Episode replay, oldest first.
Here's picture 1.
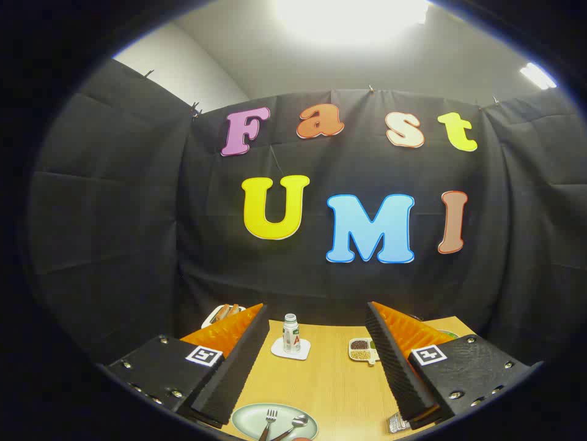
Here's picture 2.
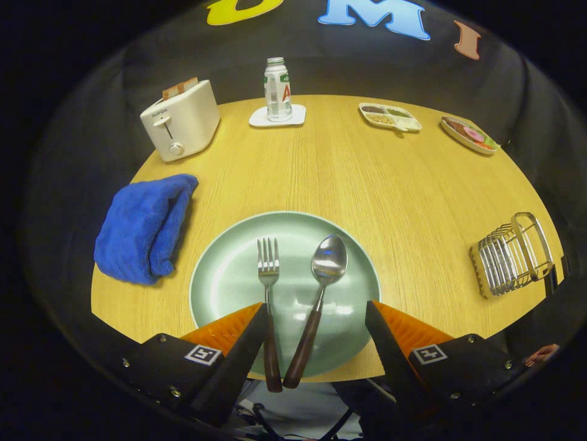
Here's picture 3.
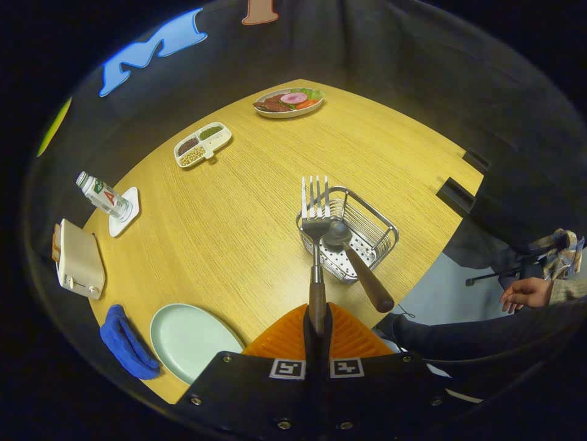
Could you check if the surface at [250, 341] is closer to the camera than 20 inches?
yes

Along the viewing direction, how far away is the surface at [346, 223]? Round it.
11 inches

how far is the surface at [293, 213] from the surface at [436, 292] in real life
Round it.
47 inches

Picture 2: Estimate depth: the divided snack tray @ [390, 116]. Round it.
16 inches

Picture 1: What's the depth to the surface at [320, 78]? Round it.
62 inches

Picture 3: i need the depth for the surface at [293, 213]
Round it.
13 inches

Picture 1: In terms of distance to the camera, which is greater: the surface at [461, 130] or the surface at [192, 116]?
the surface at [192, 116]

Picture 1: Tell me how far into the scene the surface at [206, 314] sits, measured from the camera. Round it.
34 inches

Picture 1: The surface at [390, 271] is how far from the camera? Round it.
27 inches

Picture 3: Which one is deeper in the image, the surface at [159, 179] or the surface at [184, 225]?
the surface at [159, 179]

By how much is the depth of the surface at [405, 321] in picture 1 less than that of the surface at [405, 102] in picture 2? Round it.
16 inches

